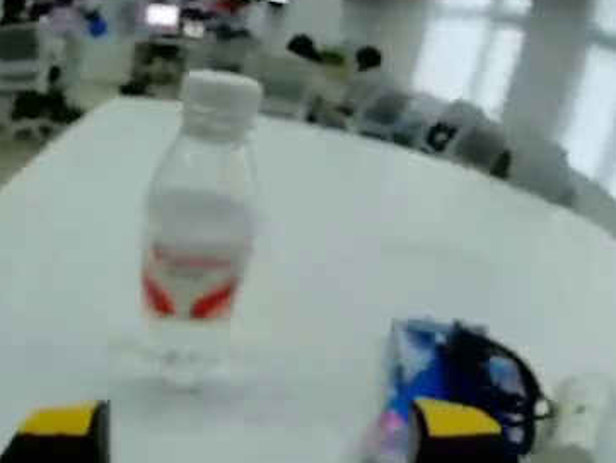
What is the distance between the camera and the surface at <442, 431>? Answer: The surface at <442, 431> sits 8.1 centimetres from the camera.
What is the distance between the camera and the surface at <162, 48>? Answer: The surface at <162, 48> sits 366.9 centimetres from the camera.
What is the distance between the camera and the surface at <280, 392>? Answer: The surface at <280, 392> sits 22.2 centimetres from the camera.
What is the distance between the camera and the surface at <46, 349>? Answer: The surface at <46, 349> sits 18.2 centimetres from the camera.
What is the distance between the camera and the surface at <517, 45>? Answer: The surface at <517, 45> sits 270.5 centimetres from the camera.
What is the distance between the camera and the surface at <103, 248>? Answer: The surface at <103, 248> sits 28.9 centimetres from the camera.
